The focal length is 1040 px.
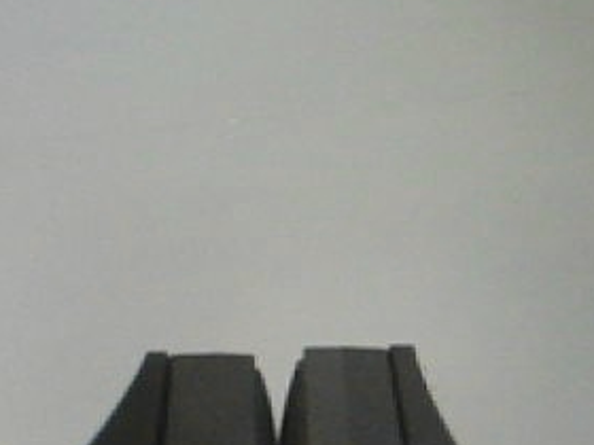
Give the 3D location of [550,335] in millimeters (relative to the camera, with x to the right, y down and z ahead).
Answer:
(317, 141, 1328)

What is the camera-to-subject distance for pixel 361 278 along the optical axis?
1429 millimetres

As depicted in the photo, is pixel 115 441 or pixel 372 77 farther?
pixel 372 77

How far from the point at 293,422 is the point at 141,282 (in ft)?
4.396

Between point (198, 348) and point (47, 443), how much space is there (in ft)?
0.738

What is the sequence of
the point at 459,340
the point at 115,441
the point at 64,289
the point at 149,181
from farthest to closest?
the point at 149,181 → the point at 64,289 → the point at 459,340 → the point at 115,441

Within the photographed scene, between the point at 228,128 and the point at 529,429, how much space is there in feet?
2.432

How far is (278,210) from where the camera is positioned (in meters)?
1.548

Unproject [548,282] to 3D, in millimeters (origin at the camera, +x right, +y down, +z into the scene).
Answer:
(333, 79, 1399)

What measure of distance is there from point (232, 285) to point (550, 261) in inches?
17.03

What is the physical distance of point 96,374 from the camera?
1322 mm

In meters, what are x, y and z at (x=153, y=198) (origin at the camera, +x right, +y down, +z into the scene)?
(-0.217, -0.038, 1.588)

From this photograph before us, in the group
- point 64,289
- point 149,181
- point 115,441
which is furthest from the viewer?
point 149,181

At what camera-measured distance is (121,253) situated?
58.92 inches

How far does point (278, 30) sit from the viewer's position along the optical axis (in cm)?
196.1

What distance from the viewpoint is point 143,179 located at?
5.344ft

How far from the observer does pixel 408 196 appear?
1557mm

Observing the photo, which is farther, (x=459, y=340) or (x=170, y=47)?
(x=170, y=47)

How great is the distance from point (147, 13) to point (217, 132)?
17.98 inches

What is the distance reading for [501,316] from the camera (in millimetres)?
1360

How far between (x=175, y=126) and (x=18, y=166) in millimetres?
262

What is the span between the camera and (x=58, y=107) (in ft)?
5.918

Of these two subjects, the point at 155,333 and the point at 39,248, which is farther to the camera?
the point at 39,248
